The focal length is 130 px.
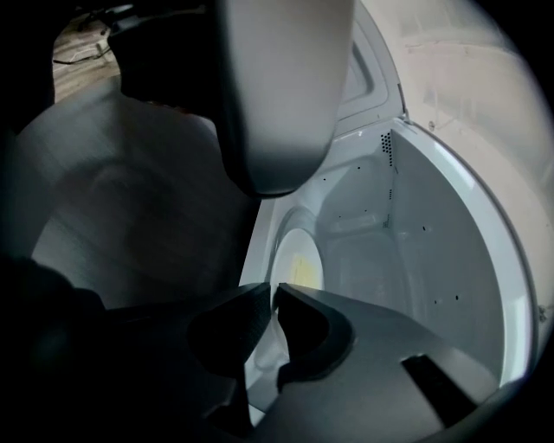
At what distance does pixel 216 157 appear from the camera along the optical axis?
185mm

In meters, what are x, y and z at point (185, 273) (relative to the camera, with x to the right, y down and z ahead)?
(-0.087, 0.051, 0.109)

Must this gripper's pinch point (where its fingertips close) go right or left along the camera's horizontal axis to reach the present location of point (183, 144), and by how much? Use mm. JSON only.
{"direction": "left", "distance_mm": 118}

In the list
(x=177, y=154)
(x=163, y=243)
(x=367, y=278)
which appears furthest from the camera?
(x=367, y=278)

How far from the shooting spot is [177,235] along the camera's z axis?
0.114m

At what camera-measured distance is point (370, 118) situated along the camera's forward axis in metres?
0.136

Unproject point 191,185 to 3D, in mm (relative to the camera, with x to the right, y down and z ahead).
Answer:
(-101, -44, 141)

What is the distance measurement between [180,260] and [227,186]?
12.1 centimetres

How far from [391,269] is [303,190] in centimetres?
27.1

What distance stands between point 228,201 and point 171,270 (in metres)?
0.115

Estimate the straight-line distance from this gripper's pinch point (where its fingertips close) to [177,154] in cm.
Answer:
18.2

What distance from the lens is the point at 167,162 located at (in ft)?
0.395

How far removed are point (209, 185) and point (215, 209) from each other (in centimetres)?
3.5

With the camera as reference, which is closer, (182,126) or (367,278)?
(182,126)

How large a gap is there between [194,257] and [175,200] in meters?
0.065

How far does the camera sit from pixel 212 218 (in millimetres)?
153

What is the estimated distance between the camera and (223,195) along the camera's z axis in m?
0.178

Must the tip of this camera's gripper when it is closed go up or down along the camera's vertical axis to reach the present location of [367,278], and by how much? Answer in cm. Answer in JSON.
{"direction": "down", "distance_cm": 7.9}

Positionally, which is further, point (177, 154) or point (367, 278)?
point (367, 278)

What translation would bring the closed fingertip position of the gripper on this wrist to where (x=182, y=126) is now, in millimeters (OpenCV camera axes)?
(-128, -193, 36)

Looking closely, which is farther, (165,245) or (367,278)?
(367,278)

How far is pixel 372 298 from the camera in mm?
226

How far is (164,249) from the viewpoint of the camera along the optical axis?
3.94 inches

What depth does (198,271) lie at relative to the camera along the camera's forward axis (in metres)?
0.120

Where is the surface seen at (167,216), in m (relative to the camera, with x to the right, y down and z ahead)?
(-0.108, -0.005, 0.111)

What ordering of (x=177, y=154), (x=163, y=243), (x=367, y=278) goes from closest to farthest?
(x=163, y=243), (x=177, y=154), (x=367, y=278)

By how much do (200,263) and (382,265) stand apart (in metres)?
0.360
